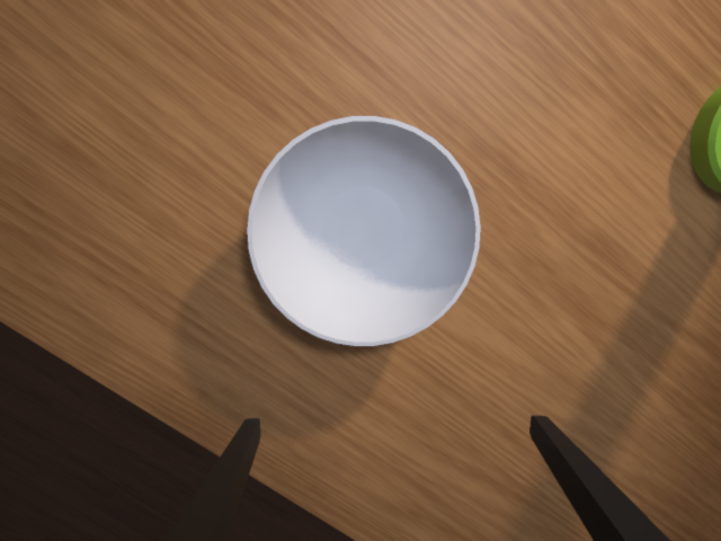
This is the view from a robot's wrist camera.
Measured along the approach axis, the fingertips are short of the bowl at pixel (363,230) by 24.0 centimetres.
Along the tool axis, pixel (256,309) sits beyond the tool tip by 24.5 centimetres.
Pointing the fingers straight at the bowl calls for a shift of 0.3 centimetres left and 0.8 centimetres up.
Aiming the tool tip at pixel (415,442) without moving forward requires 4.4 centimetres right and 18.4 centimetres down.
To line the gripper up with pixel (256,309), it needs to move 9.0 centimetres left.
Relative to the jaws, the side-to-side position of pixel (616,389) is 21.7 centimetres right.
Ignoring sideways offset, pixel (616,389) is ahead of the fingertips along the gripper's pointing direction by 24.5 centimetres.
